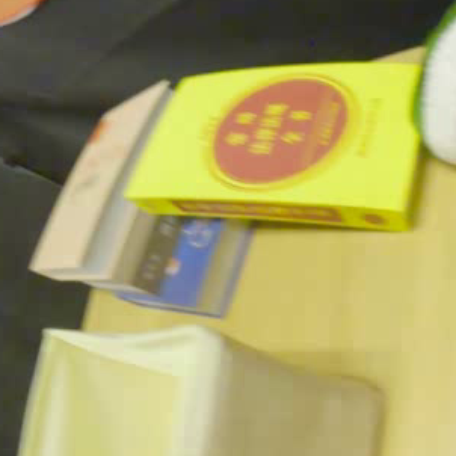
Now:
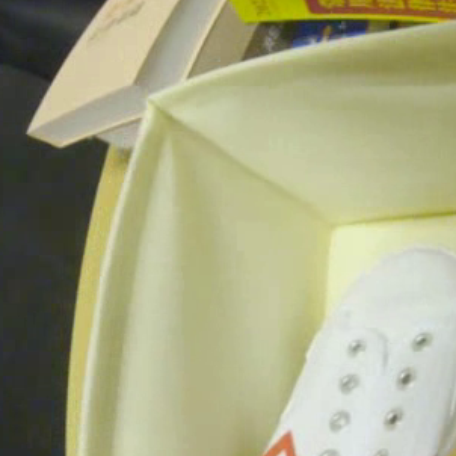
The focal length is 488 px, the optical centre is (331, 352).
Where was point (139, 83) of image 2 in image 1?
[84, 265]
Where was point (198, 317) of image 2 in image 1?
[80, 435]
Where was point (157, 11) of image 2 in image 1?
[102, 189]
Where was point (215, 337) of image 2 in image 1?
[90, 444]
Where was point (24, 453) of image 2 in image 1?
out of view
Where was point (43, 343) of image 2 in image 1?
hidden
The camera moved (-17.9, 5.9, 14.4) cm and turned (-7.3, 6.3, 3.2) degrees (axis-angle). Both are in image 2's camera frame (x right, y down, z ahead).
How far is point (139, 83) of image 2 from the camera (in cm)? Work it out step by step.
Match in image 1: (84, 265)
Lens distortion: too large to triangulate
Estimated depth ≈ 25.2 cm
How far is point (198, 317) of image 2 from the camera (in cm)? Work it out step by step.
Match in image 1: (80, 435)
Lens distortion: too large to triangulate
Estimated depth ≈ 18.2 cm
